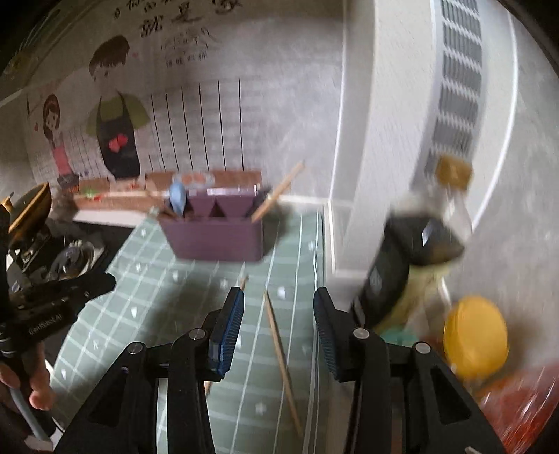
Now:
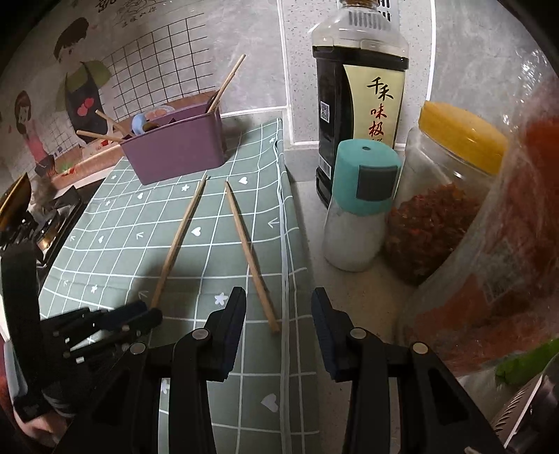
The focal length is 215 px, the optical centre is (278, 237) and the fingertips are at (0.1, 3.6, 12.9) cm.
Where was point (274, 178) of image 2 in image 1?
[311, 301]
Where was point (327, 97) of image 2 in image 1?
[385, 275]
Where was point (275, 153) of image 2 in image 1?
[314, 269]
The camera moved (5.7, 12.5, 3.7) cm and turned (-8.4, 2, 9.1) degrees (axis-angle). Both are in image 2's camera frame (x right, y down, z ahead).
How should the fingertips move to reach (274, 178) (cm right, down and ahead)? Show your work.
Match in image 1: (311, 301)
Lens distortion: small
With the camera's turn undone = (311, 301) rotated by (8.4, -2, -9.1) degrees = (309, 263)
Parallax in y = 263 - 178 = 85 px
Pixels from centre = 263 - 237 = 26 px
Depth = (focal length * move down - pixels from centre * move ahead) / parallax = (215 * 12.5 - 26 * 3.7) / 85 = (2687.5 - 96.2) / 85 = 2591.3 / 85 = 30.5 cm
Right of the camera = (x - centre x) * depth / focal length = (274 - 278) * 30.5 / 215 = -0.6 cm
Down from the camera = (y - centre y) * depth / focal length = (178 - 237) * 30.5 / 215 = -8.4 cm
From the fingertips = (right, down, depth) - fingertips = (-0.6, -8.4, 30.5) - (0.1, 3.6, 12.9) = (-0.7, -12.0, 17.6) cm
Would the fingertips close on that exact spot? no
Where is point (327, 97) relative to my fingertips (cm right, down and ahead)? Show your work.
Match in image 1: (385, 275)
Lens distortion: too large to triangulate
Depth by eye ≈ 16.5 cm
Right of the camera ≈ 4.5 cm
Down from the camera ≈ -12.9 cm
From the fingertips = (right, down, depth) - fingertips = (4.5, -12.9, 16.5) - (0.1, 3.6, 12.9) = (4.4, -16.5, 3.6) cm
Would the fingertips close on that exact spot? no
